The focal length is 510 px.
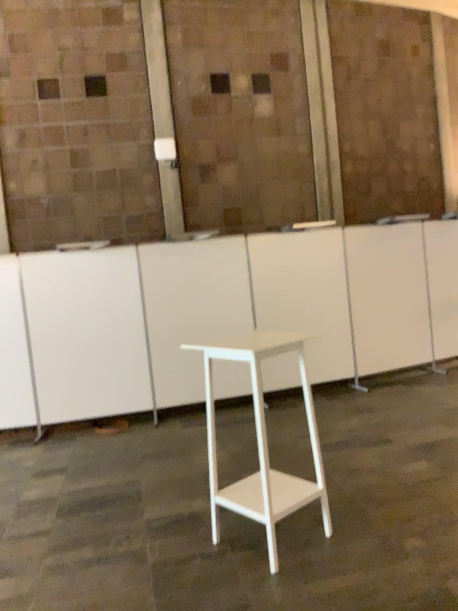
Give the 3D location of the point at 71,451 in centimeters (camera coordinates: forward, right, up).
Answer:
(493, -150, -146)

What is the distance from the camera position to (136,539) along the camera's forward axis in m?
3.14

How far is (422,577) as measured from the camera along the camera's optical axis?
2502mm

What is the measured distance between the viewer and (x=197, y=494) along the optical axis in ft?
12.2

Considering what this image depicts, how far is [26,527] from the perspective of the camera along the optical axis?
3.44 metres

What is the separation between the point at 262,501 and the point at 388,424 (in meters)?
2.29

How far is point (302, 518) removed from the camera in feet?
10.5

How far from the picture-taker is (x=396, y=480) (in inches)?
142

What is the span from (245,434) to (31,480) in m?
1.92

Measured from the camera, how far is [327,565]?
8.81 ft

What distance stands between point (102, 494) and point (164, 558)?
3.72ft

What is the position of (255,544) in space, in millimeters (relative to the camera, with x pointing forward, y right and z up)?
(2965, 158, -1418)

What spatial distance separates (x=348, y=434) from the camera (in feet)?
15.0

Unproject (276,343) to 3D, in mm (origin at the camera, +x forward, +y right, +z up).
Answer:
(2908, 277, -254)

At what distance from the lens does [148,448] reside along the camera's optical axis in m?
4.78
